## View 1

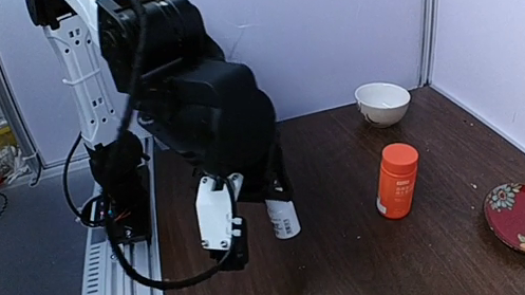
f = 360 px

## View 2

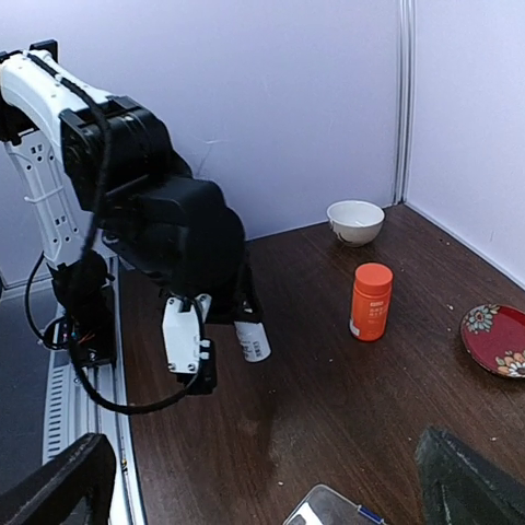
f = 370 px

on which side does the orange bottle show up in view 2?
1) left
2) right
2

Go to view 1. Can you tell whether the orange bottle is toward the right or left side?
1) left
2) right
2

